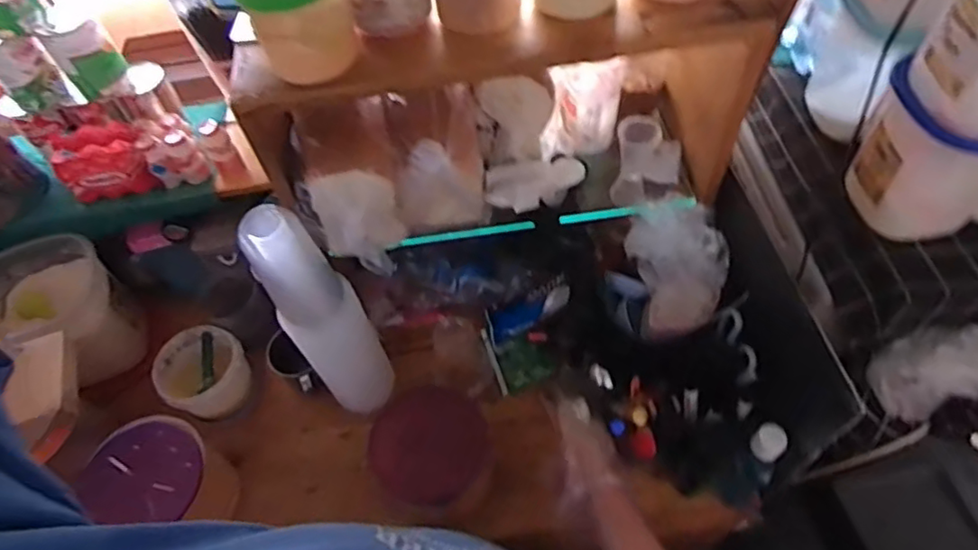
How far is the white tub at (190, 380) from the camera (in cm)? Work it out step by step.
Edge pixels: (151, 371), (251, 371)
Real size ≈ 14.6 cm
Size in pixels = 251 - 151 = 100 px
Focal length ≈ 610 px
Depth = focal length * real size / size in pixels = 610 * 14.6 / 100 = 89.1 cm
